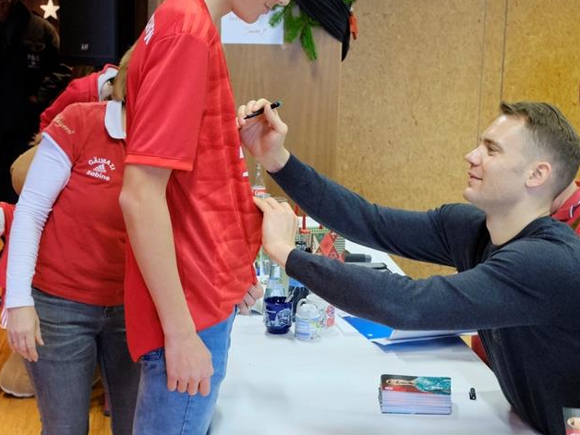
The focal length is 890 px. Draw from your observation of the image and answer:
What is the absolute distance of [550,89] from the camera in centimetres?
611

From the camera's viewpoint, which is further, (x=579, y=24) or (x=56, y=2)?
(x=56, y=2)

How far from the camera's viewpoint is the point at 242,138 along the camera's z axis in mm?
1919

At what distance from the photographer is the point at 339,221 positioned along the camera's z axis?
2049mm

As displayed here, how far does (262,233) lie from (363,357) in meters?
0.53

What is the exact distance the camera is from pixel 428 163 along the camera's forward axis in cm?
612

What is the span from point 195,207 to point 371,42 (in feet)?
15.3

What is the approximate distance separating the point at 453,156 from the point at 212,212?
4.83m

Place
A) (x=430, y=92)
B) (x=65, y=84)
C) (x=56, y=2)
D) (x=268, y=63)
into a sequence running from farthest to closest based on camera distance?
(x=56, y=2), (x=430, y=92), (x=65, y=84), (x=268, y=63)

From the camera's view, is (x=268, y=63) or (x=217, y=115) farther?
(x=268, y=63)

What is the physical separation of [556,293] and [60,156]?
1.06 m

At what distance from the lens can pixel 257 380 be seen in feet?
6.10

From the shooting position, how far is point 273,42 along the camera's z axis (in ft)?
13.2

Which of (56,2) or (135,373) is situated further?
(56,2)

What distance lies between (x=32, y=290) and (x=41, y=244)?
11cm

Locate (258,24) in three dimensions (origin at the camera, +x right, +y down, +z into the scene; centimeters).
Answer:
(-15, -88, 401)

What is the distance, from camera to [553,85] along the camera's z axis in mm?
6106

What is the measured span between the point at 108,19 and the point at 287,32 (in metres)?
0.86

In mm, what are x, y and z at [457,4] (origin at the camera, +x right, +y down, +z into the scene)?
(1116, -1422, 5910)

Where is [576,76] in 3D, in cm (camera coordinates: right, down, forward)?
(196, -97, 611)

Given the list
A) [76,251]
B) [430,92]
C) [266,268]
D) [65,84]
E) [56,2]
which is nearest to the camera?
[76,251]

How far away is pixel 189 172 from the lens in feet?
4.71

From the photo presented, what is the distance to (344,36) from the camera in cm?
409
